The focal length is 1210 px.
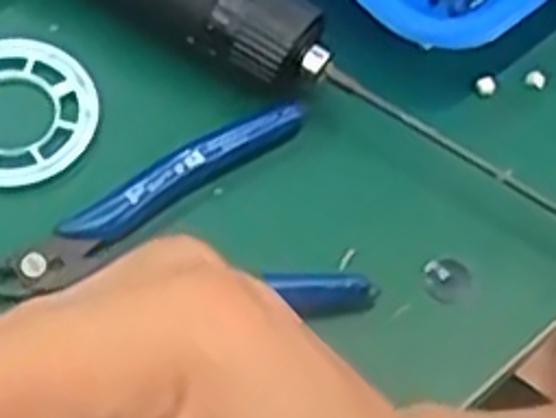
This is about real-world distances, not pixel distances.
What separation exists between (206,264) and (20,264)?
0.157 metres

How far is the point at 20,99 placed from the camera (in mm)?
410

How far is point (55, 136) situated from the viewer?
0.403 meters

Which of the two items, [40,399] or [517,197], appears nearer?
[40,399]

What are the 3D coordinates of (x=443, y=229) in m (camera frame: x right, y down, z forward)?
(0.057, 0.007, 0.424)

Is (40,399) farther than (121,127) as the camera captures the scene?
No

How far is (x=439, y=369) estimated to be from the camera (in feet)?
1.527

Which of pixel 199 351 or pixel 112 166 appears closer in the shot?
pixel 199 351

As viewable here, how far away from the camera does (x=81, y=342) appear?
0.698 ft

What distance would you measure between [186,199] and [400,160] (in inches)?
2.96

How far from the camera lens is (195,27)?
1.351ft

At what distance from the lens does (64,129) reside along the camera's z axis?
15.91 inches

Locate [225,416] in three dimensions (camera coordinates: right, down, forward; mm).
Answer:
(-10, 37, 219)

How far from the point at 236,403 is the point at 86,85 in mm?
216

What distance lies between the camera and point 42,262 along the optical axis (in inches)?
14.73

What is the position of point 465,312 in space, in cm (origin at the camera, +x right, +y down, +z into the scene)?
(6.7, 3.7, 44.3)

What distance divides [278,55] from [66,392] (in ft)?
0.694

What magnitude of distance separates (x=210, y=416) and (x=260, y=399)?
0.034ft

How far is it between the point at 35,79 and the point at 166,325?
217mm

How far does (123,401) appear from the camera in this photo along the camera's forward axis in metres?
0.214

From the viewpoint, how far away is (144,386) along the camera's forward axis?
21.4cm
